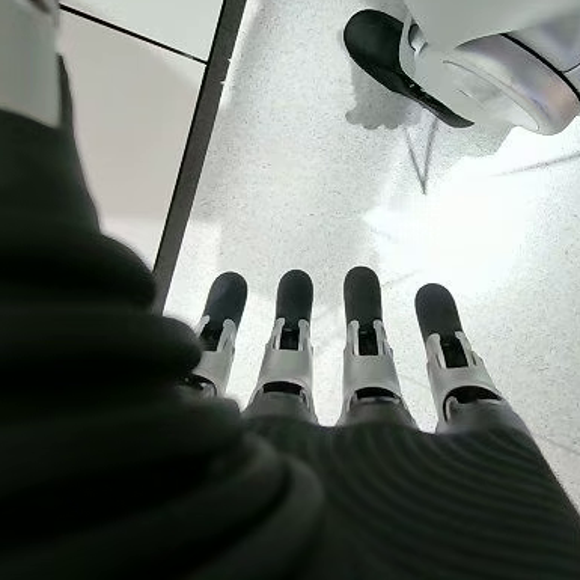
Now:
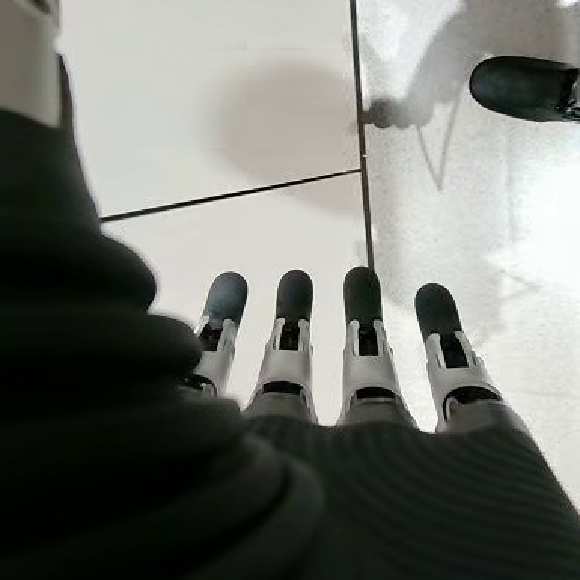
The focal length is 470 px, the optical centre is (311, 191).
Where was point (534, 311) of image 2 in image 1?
[322, 260]
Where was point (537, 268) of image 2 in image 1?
[339, 224]
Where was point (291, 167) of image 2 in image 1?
out of view
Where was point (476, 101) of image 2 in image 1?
[346, 49]
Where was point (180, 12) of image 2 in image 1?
out of view
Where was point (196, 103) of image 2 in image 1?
out of view
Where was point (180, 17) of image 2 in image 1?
out of view
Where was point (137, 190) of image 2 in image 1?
out of view
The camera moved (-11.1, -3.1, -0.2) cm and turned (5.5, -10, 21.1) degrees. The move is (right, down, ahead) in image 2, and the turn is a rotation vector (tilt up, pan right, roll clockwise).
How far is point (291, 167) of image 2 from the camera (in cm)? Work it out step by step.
Same point in image 1: out of view, so can't triangulate
Depth ≈ 38.2 cm
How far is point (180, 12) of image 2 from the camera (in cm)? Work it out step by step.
Same point in image 1: out of view, so can't triangulate
Depth ≈ 25.7 cm
